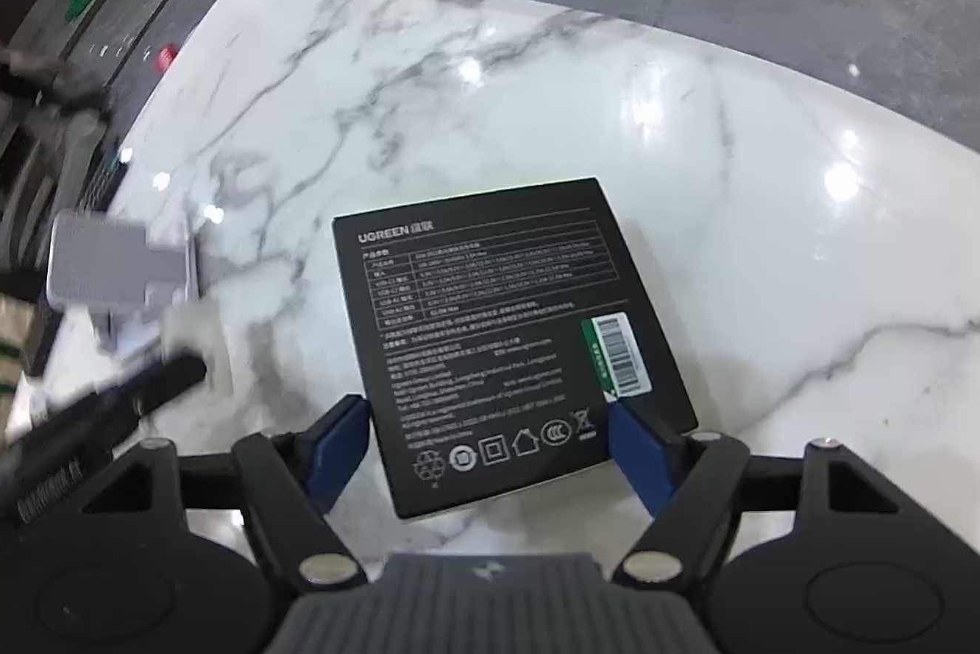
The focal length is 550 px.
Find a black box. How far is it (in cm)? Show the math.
Position in the image: (502, 336)
Opposite edges: (361, 372), (649, 301)
Span in pixels = √((649 − 361)² + (372 − 301)²) = 297 px
True span ≈ 7.6 cm
Distance from the camera = focal length × true span / span in pixels = 550 × 7.6 / 297 = 14.1 cm
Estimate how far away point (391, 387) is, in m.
0.12
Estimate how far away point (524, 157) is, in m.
0.27
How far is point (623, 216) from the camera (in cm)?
23.9
